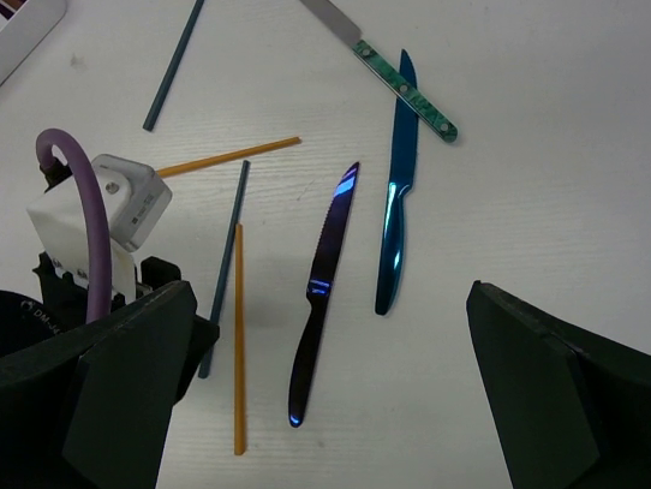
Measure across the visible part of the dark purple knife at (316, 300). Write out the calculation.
Physical span ≈ 20.3 cm
Edges: (289, 423), (345, 173)
Span in the image = √((345 − 289)² + (423 − 173)²) = 256 px
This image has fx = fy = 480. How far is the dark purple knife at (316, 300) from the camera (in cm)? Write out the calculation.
Distance = focal length × physical span / span in the image = 480 × 20.3 / 256 = 38.1 cm
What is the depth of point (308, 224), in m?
0.388
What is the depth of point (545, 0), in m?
0.365
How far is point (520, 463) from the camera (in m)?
0.106
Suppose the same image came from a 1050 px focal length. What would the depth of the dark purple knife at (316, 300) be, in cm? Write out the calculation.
Distance = focal length × physical span / span in the image = 1050 × 20.3 / 256 = 83.3 cm
